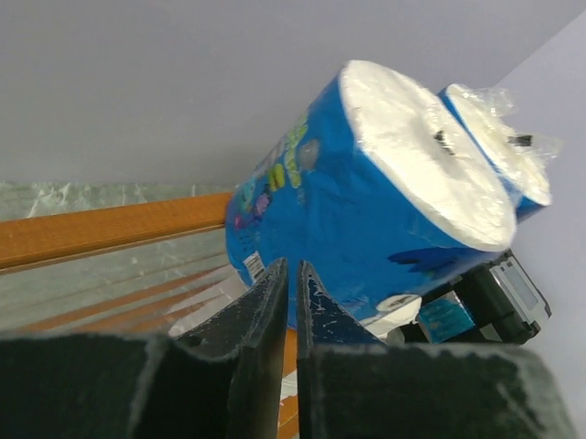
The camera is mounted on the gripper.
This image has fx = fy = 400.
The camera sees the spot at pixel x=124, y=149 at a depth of 0.504 m.
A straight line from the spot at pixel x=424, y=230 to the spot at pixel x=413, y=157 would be 0.029 m long.
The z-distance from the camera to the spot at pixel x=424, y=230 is 0.145 m.
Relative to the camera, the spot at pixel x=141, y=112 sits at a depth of 0.465 m.
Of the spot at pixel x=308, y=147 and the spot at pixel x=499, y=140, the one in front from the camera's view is the spot at pixel x=308, y=147.
